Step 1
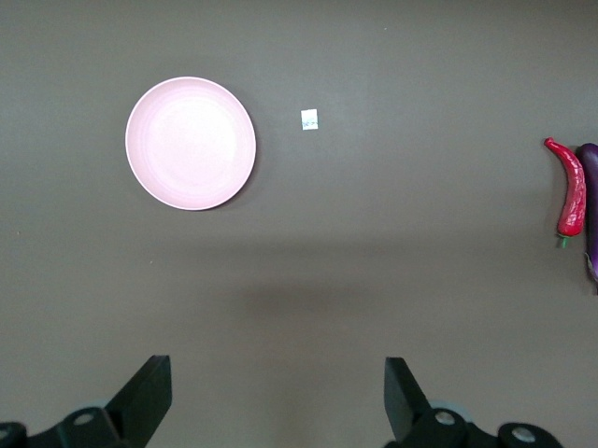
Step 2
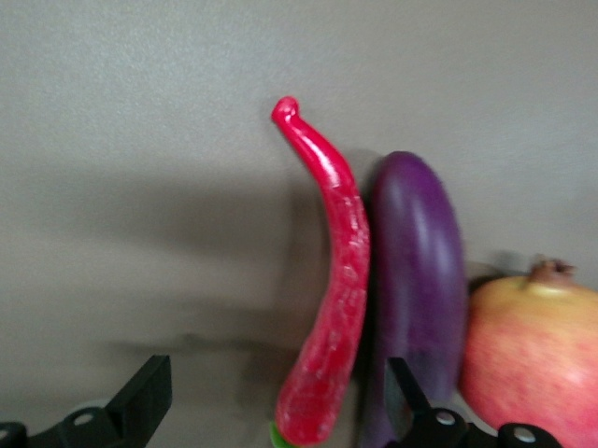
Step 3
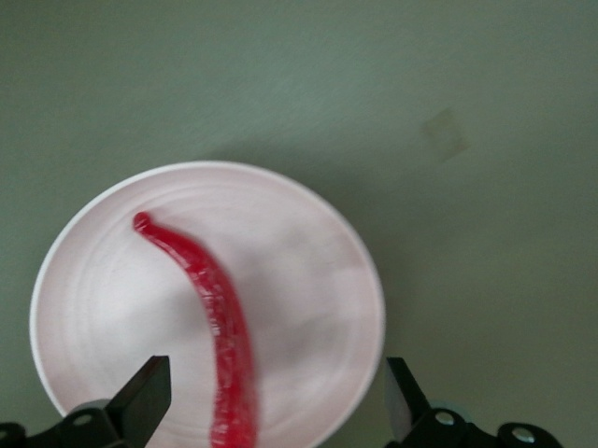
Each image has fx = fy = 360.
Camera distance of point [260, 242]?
~22 centimetres
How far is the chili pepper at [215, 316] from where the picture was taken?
~22 centimetres
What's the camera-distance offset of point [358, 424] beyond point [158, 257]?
~3 centimetres
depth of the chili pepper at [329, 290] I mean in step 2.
~16 centimetres
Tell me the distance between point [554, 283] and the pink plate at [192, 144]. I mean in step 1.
~63 centimetres
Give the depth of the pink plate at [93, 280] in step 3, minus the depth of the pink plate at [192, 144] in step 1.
-35 centimetres
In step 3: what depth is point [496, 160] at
~23 centimetres
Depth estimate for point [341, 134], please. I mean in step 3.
~22 centimetres
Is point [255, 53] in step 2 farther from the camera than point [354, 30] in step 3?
no
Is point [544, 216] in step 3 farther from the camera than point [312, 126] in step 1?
no
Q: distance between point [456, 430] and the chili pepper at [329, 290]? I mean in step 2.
~8 centimetres
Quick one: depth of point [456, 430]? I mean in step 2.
~10 centimetres
